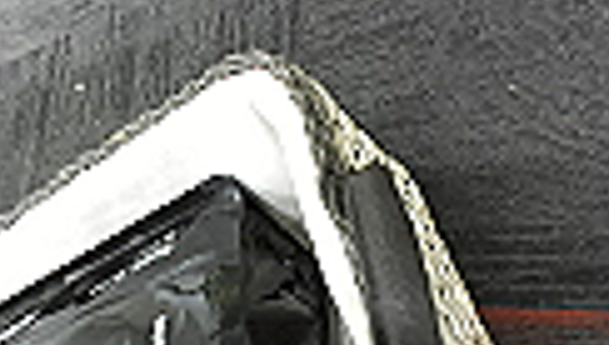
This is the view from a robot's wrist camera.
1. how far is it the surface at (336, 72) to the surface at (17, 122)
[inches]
approx. 21.9 in
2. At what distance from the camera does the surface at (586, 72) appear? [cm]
approx. 27.1 cm
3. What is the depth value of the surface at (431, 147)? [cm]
approx. 31.6 cm
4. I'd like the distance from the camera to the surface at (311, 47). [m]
approx. 0.401 m
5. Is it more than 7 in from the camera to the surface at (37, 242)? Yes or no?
yes
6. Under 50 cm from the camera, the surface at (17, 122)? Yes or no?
no
